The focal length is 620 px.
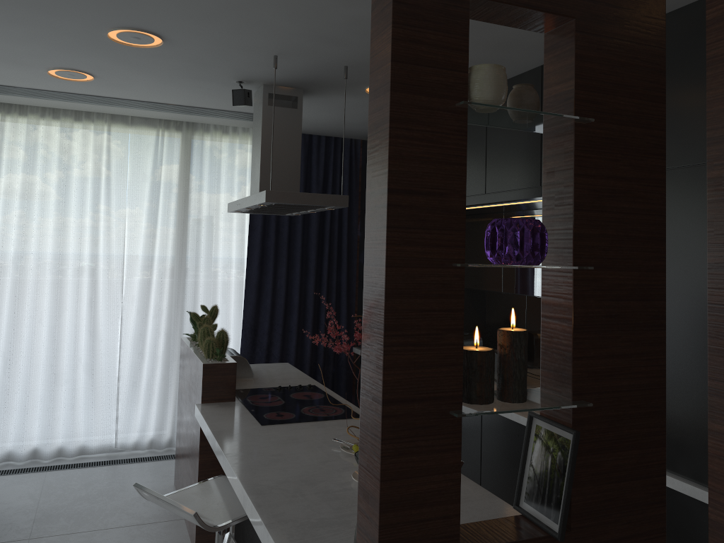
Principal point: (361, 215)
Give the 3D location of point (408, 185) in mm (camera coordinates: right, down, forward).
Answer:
(91, -59, 1223)

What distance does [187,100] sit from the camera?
4189mm

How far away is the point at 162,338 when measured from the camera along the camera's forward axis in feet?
16.0

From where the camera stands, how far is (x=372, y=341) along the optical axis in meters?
1.23

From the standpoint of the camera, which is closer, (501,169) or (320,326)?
(501,169)

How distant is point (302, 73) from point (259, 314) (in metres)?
2.34

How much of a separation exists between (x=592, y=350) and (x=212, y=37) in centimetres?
228

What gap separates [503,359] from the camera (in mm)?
1327

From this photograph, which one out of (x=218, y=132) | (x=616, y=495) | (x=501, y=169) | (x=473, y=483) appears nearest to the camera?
(x=616, y=495)

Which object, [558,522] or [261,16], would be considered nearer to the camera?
[558,522]

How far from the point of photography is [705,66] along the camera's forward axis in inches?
90.9

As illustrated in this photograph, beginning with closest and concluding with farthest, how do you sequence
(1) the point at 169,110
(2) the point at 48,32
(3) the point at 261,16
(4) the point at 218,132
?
(3) the point at 261,16 < (2) the point at 48,32 < (1) the point at 169,110 < (4) the point at 218,132

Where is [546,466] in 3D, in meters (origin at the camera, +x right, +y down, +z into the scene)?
(0.41, 0.56, 1.38)

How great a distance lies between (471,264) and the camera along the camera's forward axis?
1.24 m

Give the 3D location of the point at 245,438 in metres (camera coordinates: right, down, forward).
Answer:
(-0.50, 0.95, 2.66)

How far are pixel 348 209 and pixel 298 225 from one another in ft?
1.63

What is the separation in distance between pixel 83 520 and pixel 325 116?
297cm

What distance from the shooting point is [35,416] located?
14.8 ft

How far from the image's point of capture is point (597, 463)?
53.9 inches

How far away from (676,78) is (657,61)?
3.55 ft

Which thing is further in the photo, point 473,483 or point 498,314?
point 498,314

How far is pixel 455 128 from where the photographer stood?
127 centimetres

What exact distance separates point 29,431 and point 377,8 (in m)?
4.45
